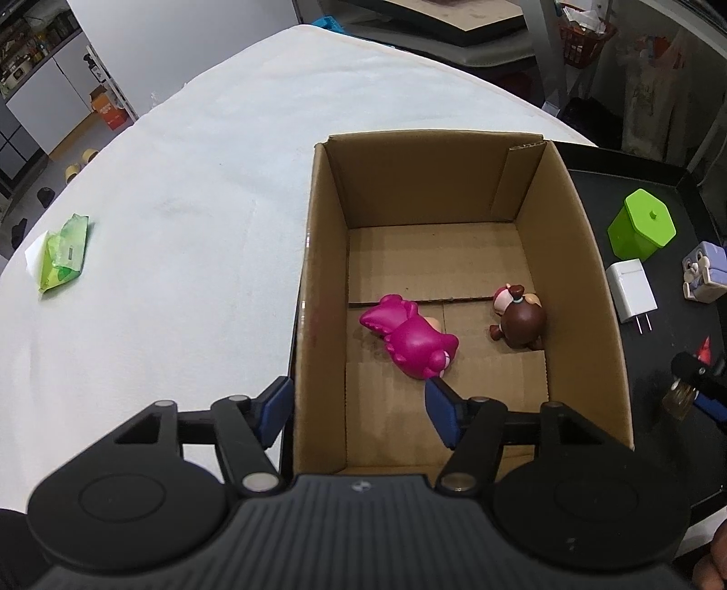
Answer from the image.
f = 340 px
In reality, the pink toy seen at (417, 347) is 2.9 cm wide.
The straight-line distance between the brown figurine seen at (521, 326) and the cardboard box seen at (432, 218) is 10.5 cm.
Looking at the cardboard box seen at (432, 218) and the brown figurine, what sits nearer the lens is the brown figurine.
